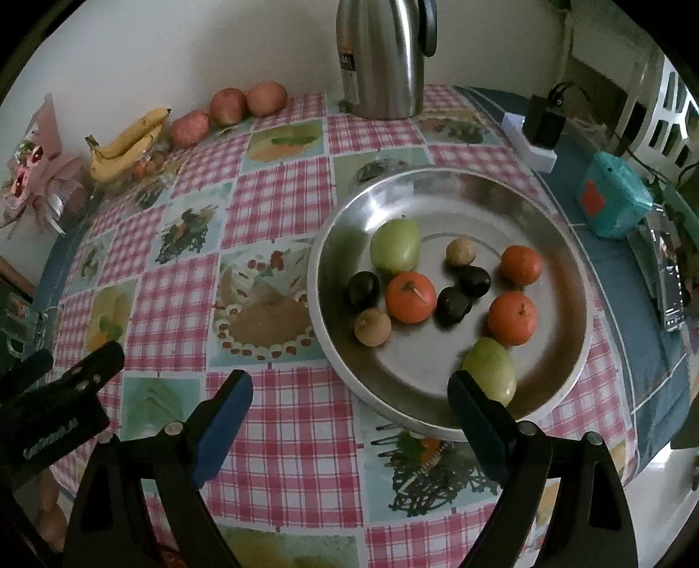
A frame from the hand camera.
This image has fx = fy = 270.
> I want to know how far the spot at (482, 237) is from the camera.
Estimated at 22.5 centimeters.
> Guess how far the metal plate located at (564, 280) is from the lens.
I'd estimate 18.0 centimeters.
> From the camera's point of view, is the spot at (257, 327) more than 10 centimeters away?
yes
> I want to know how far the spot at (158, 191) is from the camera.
Depth: 33.3 centimeters.
